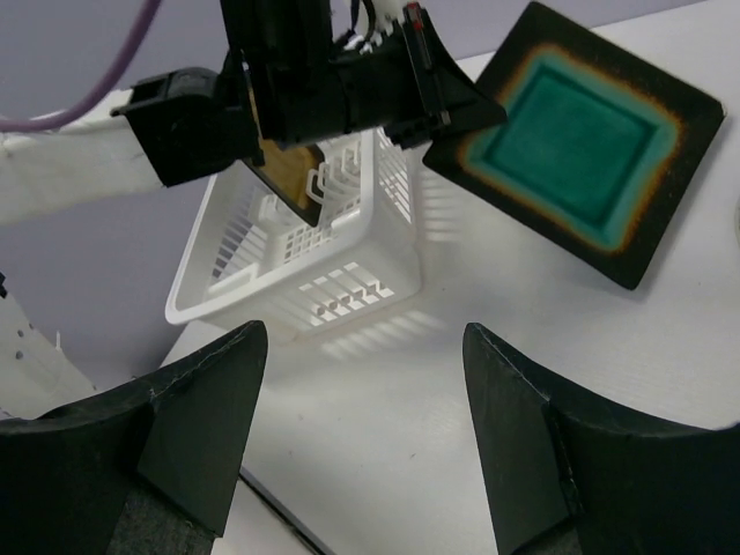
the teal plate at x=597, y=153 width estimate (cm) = 20
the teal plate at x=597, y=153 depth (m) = 0.40
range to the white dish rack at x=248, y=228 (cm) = 73
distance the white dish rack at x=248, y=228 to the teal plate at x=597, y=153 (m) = 0.52
